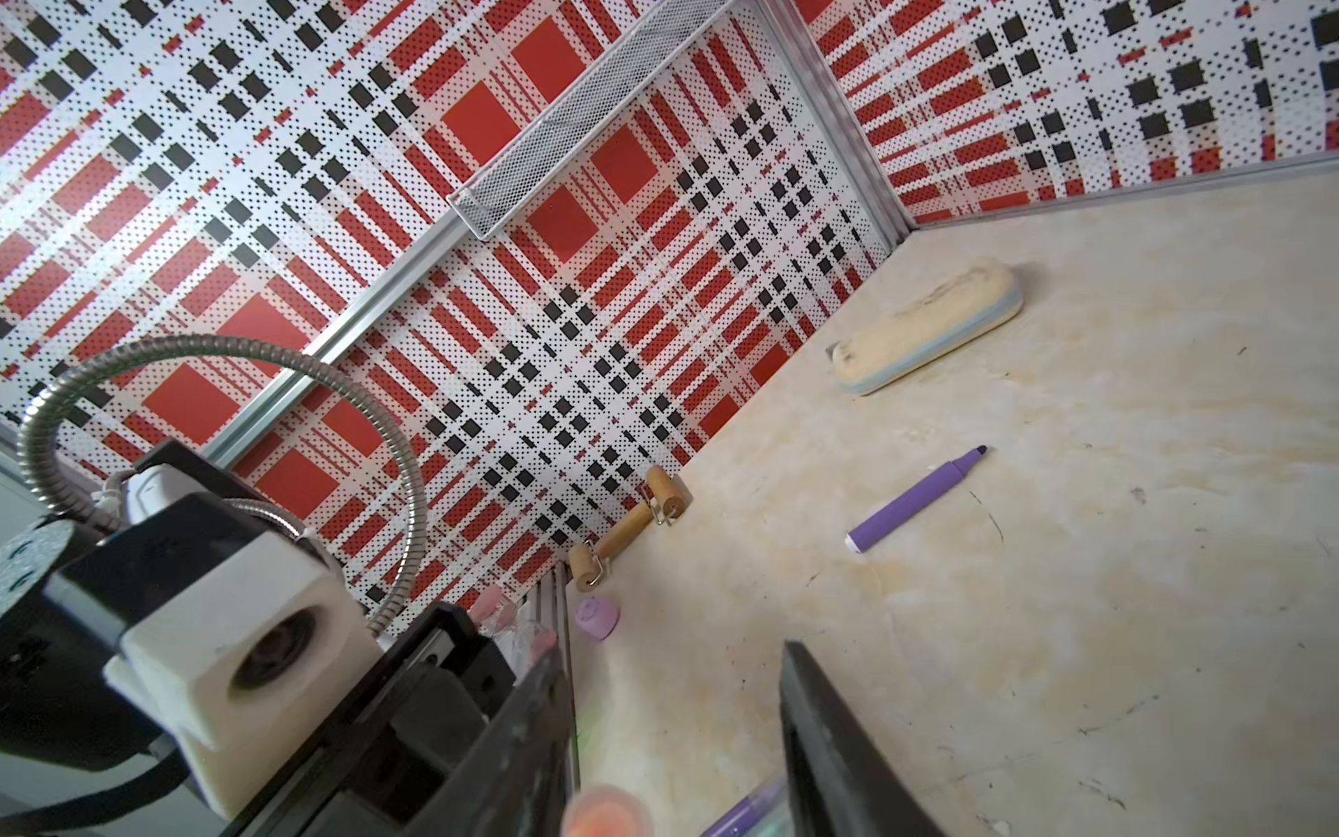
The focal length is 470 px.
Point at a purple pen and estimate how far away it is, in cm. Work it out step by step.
Pixel: (950, 472)
Edges: (848, 548), (986, 446)
Apparent span = sqrt((986 - 848)^2 + (548 - 446)^2) = 172 px
Real span ≈ 12.3 cm
Distance from the camera = focal length * real span / apparent span = 470 * 12.3 / 172 = 33.6 cm
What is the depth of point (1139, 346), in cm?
33.3
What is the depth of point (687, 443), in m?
0.757
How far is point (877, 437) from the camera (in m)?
0.448
